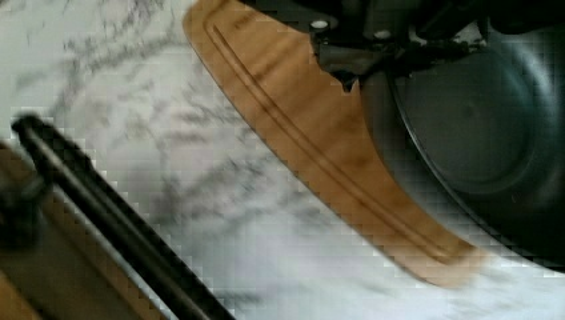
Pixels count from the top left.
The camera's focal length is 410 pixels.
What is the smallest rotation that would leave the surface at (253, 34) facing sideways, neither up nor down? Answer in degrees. 85
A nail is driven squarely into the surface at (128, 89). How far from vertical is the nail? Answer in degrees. 0
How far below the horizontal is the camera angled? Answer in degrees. 80
